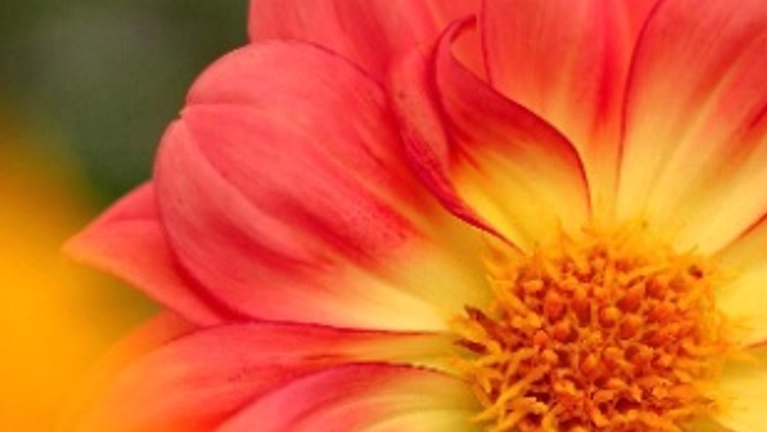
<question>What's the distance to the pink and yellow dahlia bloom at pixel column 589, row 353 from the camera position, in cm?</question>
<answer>It's about 27.3 cm away.</answer>
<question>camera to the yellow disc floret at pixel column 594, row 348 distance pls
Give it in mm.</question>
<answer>Estimated at 273 mm.</answer>
